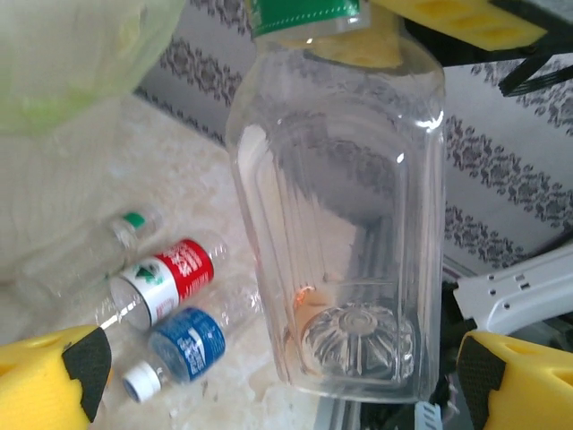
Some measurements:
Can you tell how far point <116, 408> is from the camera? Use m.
0.319
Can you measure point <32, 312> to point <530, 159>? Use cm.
71.6
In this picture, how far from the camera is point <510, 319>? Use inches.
13.8
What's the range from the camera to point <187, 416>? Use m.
0.339
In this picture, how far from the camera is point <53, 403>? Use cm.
7.3
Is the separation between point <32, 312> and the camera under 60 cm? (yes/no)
yes
